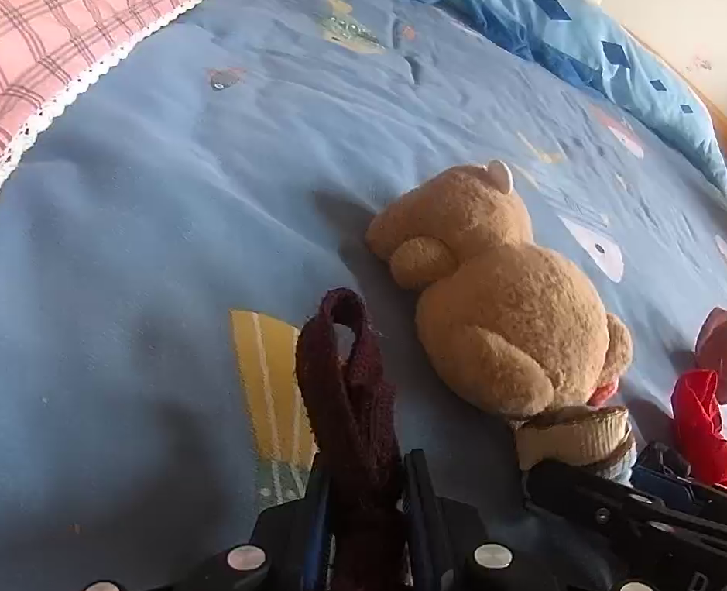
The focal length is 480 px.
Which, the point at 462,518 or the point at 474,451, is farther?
the point at 474,451

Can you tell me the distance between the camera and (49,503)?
0.096 m

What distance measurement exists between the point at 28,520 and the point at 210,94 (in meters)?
0.254

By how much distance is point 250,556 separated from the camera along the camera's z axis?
0.073 metres

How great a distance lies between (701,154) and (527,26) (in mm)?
560

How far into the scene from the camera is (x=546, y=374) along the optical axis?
160 millimetres

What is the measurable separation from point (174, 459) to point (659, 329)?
34.2 cm

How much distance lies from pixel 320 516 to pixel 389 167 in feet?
0.788

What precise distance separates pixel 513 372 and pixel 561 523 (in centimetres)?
7.5

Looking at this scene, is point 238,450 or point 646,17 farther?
point 646,17

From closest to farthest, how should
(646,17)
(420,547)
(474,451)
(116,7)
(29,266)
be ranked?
(420,547) → (29,266) → (474,451) → (116,7) → (646,17)

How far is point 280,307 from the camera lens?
0.171 meters

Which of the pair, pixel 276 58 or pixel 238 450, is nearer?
pixel 238 450

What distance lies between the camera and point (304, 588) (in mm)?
67

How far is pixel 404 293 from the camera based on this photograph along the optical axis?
21.0 centimetres

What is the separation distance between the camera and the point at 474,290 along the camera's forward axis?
0.174m

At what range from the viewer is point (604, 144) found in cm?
64.4

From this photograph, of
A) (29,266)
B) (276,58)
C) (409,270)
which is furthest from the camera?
(276,58)

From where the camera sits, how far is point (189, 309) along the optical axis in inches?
5.98

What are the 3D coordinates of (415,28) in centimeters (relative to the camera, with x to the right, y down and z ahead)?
(7.6, -40.8, 63.8)

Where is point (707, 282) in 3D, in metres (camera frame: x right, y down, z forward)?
(0.424, -0.029, 0.478)

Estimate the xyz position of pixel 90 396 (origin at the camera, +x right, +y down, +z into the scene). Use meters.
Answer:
(-0.079, 0.027, 0.119)

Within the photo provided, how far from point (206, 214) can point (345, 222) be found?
0.071 m
